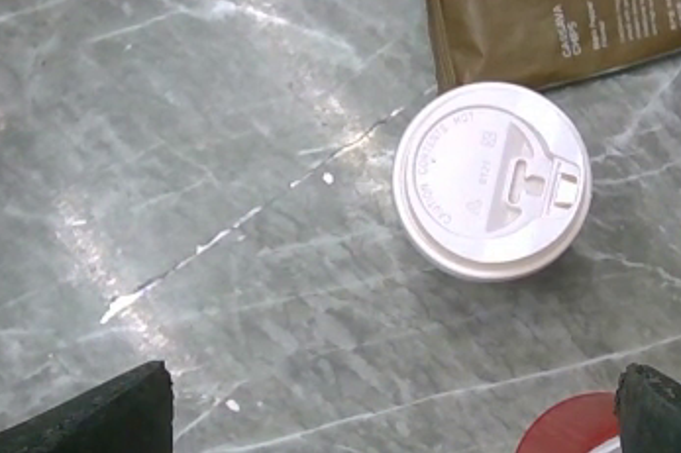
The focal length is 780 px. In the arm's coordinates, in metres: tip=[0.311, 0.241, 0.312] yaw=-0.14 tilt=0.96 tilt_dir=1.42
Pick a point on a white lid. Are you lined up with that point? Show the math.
White lid: pixel (493, 171)
Spot straight below the gripper: (410, 360)
Error right in the image ~ 0.037 m
Error up in the image ~ 0.084 m
Image right, in the arm's axes = (cos(yaw), sin(yaw)) = (cos(-0.14), sin(-0.14)) = (0.990, -0.140)
Image up, in the arm's axes = (-sin(yaw), cos(yaw)) = (0.140, 0.990)
Move = error right * image right + error up * image up = 0.037 * (0.990, -0.140) + 0.084 * (0.140, 0.990) = (0.048, 0.078) m
Target = tip + move = (0.311, 0.241) + (0.048, 0.078) = (0.359, 0.319) m
Length of the move = sqrt(0.048**2 + 0.078**2) = 0.092 m
Lined up (within 0.02 m)? 0.092 >= 0.02, so no
